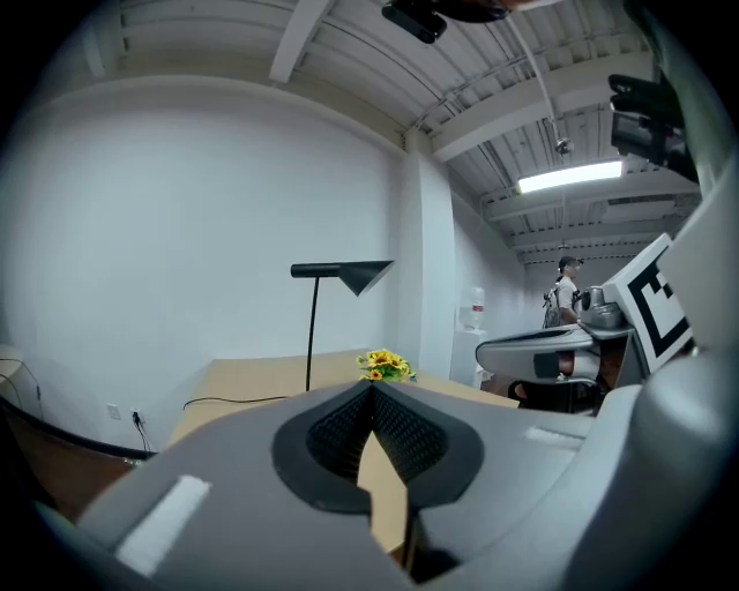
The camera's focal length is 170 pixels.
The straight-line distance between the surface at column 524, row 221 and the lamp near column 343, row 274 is 175.1 inches.
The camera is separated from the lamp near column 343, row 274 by 18.5 inches.
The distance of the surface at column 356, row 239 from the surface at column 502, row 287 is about 139.8 inches.
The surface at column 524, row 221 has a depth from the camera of 112.6 inches.
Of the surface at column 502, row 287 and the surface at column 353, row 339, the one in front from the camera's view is the surface at column 353, row 339.
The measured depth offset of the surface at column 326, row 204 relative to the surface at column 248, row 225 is 10.0 inches.
